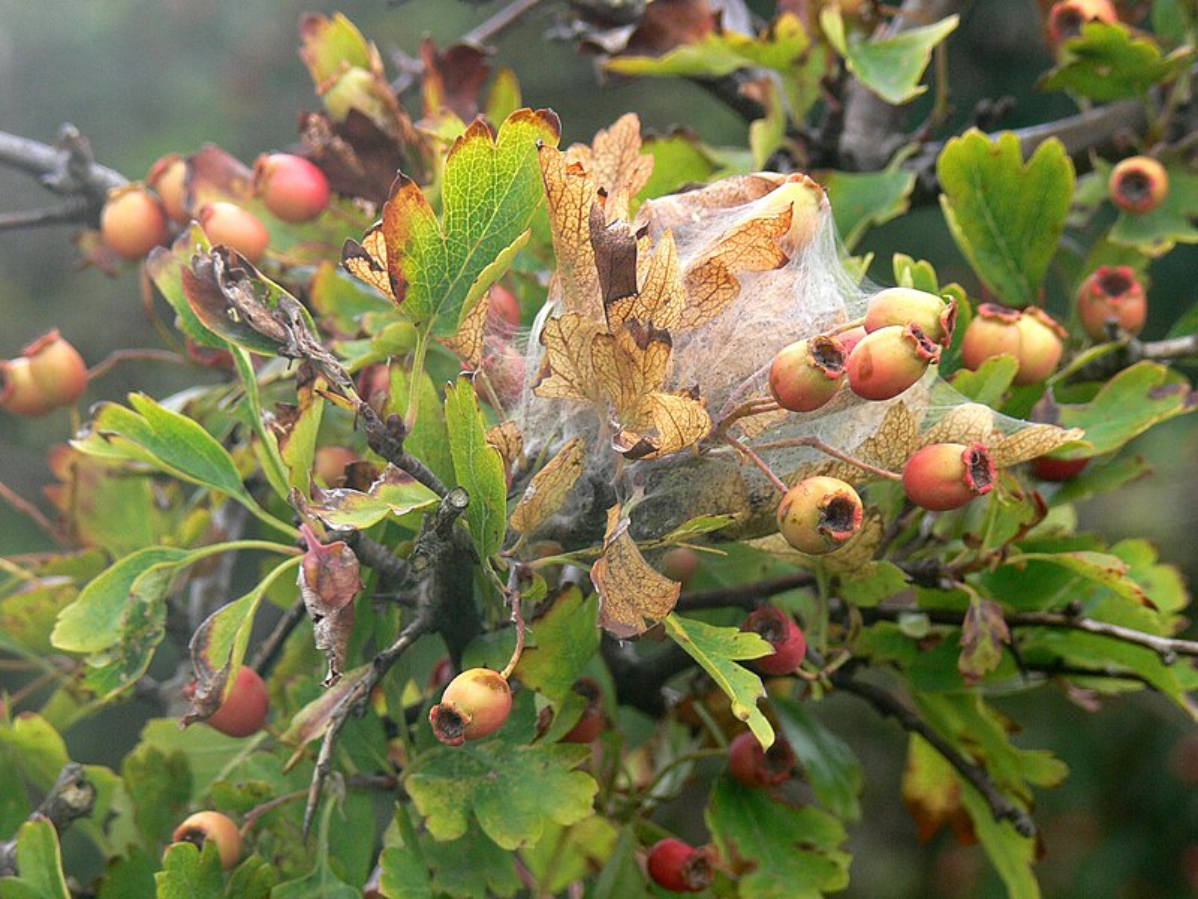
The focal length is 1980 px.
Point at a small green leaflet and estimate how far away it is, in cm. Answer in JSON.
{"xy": [727, 666], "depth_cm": 24.6}
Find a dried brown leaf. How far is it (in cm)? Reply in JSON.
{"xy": [629, 583], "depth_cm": 24.1}
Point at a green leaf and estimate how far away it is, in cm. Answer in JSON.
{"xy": [466, 221], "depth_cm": 24.7}
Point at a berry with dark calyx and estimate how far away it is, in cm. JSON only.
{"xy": [890, 361], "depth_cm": 23.7}
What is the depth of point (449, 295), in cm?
25.0
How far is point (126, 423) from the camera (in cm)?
27.2
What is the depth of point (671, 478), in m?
0.261
